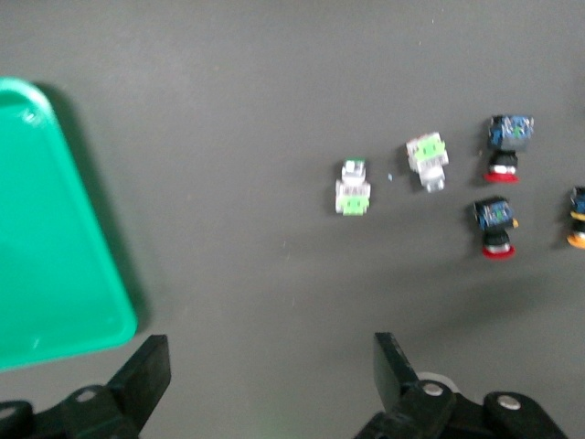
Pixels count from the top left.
nearest to cam (point (47,331)|the green buttons located at (352,187)) = the green buttons located at (352,187)
the green tray located at (46,257) depth from viewpoint = 17.5 inches
measured distance point (148,52) to the green tray located at (46,257) = 11.2 inches
measured depth of point (345,144) = 16.7 inches
